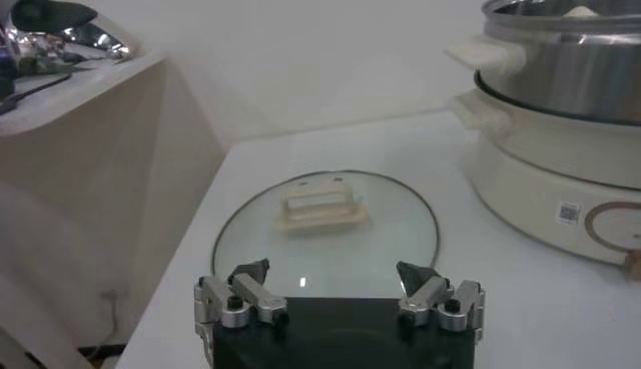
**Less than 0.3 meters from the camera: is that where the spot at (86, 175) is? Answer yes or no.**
No

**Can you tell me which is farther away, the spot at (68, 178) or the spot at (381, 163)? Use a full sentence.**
As for the spot at (68, 178) and the spot at (381, 163), the farther away is the spot at (68, 178).

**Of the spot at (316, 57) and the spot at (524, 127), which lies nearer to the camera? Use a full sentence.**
Between the spot at (316, 57) and the spot at (524, 127), the one closer to the camera is the spot at (524, 127).

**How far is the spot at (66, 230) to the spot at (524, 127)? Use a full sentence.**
Measured in 3D, the distance from the spot at (66, 230) to the spot at (524, 127) is 1.029 meters.

